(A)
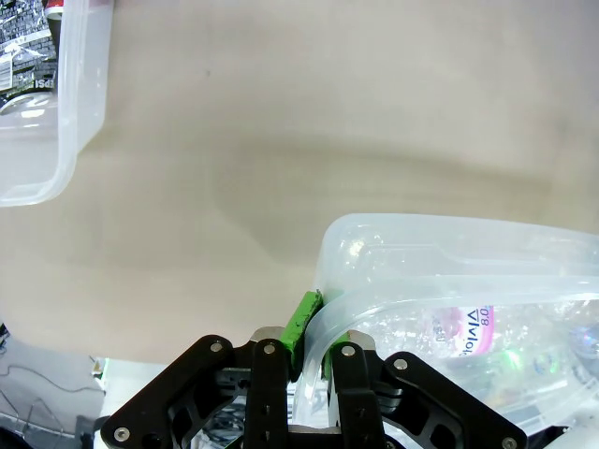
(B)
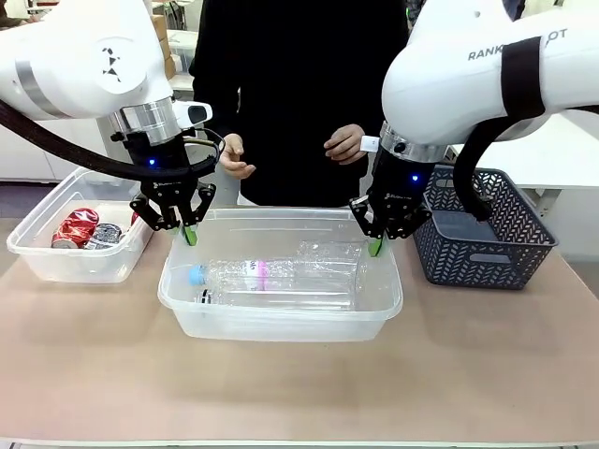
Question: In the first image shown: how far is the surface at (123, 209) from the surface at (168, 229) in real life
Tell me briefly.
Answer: It's about 4.6 cm.

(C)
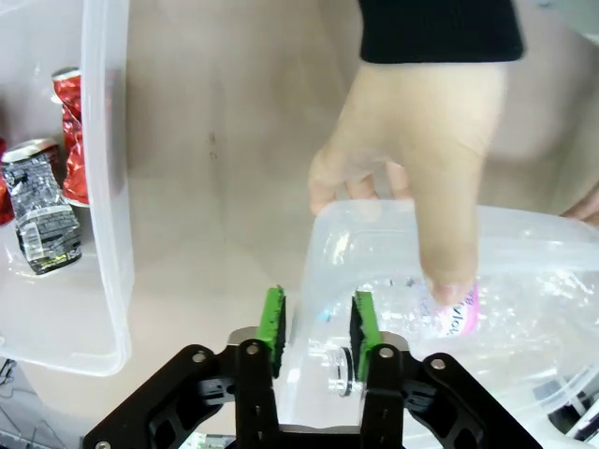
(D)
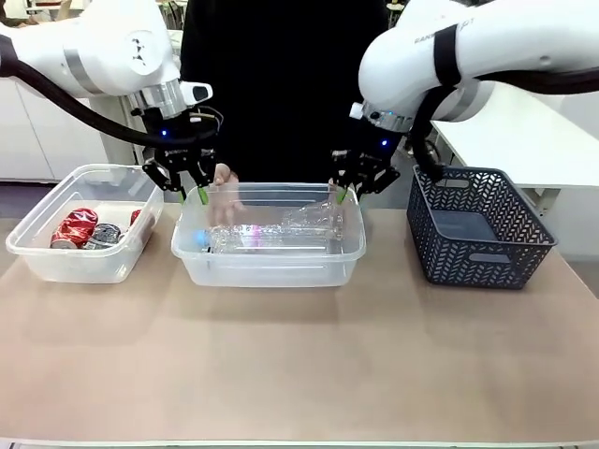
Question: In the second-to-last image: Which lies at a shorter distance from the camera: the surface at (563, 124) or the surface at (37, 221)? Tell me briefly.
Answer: I'd say the surface at (37, 221).

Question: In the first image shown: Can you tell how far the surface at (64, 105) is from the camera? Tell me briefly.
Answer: That's 14.3 cm.

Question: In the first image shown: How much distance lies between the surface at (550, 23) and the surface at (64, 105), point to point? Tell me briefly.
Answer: Approximately 40.9 cm.

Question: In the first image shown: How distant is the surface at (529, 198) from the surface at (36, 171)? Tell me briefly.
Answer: Best guess: 51.3 cm.

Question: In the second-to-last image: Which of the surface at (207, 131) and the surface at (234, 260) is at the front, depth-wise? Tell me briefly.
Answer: Looks like the surface at (207, 131).

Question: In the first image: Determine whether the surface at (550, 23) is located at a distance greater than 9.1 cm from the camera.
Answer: Yep.

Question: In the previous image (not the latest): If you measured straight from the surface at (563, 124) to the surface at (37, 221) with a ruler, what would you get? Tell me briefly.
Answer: Straight line: 50.6 cm.

